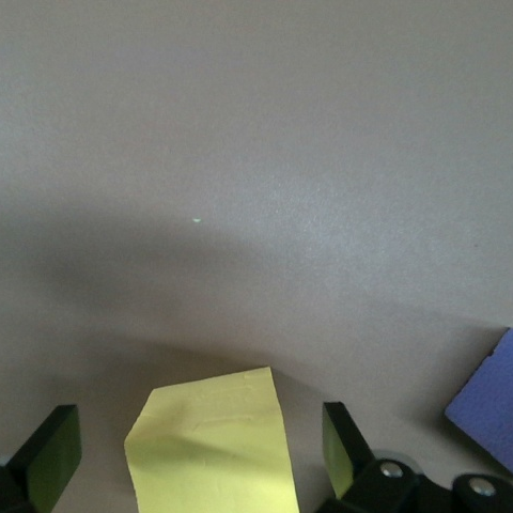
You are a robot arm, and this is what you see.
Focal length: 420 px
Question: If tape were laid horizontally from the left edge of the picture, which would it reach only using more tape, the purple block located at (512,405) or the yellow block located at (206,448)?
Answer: the purple block

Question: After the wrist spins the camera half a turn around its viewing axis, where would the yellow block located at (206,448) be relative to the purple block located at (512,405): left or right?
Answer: right

